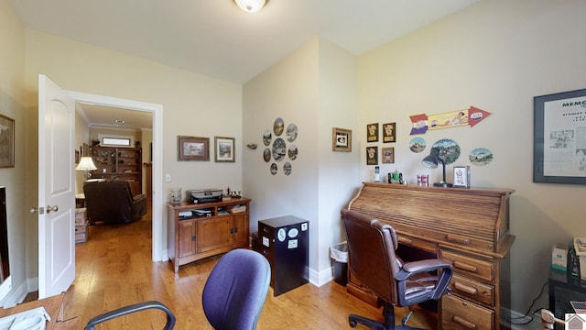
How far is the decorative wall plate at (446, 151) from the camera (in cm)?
213.7
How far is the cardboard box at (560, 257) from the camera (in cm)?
148.5
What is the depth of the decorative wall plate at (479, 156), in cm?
196.3
